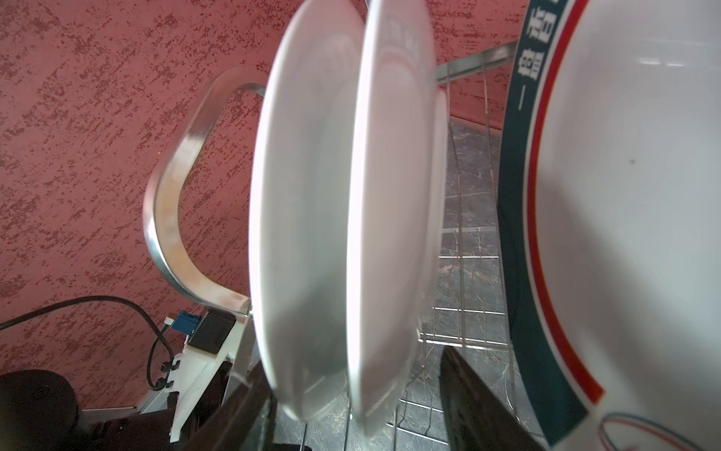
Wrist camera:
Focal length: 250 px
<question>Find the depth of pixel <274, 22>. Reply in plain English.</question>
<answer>The camera sees pixel <274, 22> at a depth of 43.5 centimeters.</answer>
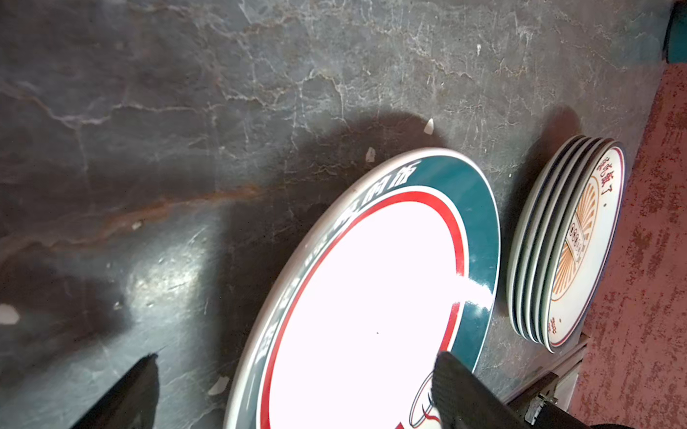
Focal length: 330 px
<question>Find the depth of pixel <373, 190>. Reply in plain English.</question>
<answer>The camera sees pixel <373, 190> at a depth of 13.7 centimeters.</answer>
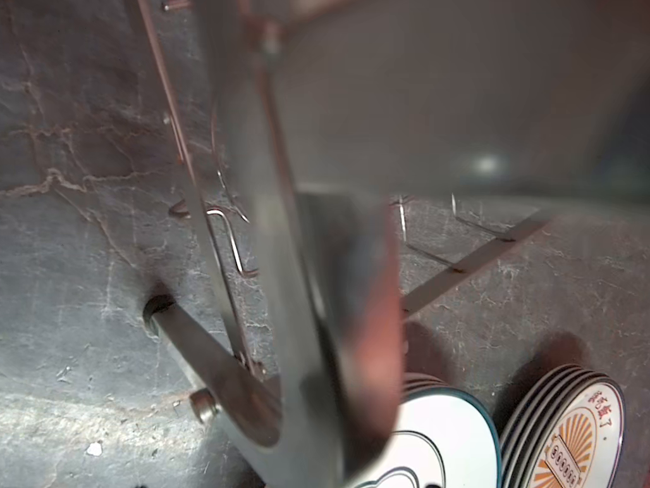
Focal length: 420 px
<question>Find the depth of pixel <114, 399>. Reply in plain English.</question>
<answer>The camera sees pixel <114, 399> at a depth of 17.7 centimeters.</answer>
